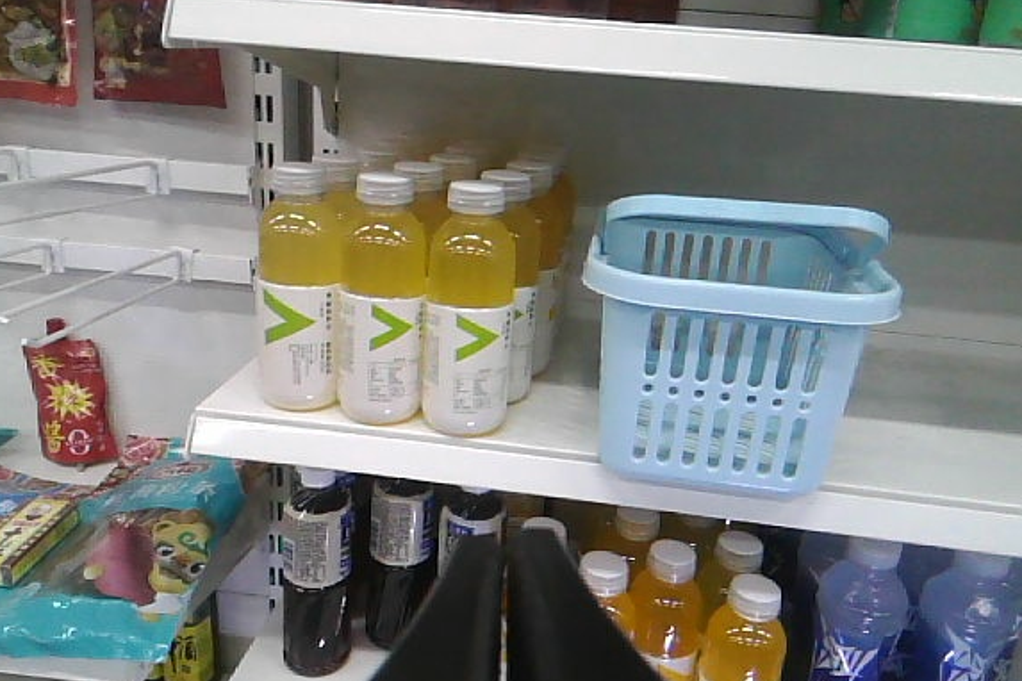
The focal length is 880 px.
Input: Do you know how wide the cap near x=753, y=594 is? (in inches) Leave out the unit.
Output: 1.5
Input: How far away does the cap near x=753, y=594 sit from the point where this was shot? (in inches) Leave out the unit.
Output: 27.4
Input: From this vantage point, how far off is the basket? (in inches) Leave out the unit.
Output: 20.9
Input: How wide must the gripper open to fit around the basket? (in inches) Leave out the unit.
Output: 6.3
